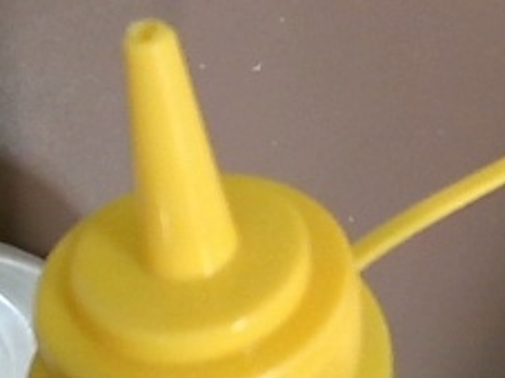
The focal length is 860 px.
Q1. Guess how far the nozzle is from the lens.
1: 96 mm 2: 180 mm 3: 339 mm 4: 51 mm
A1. 1

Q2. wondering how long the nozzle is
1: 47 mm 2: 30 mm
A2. 2

